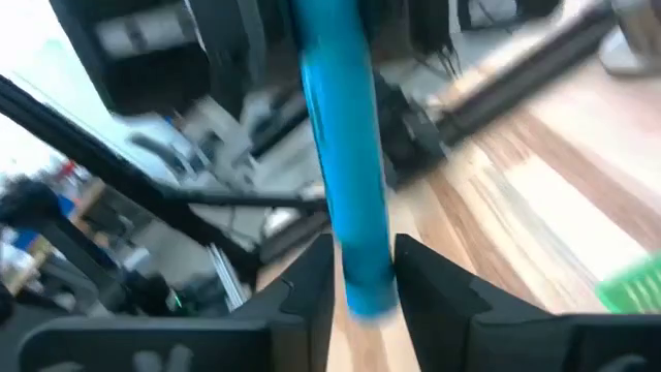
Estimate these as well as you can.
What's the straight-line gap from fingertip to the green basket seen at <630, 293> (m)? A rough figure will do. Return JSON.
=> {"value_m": 0.24}
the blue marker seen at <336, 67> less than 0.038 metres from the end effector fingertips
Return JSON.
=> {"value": false}
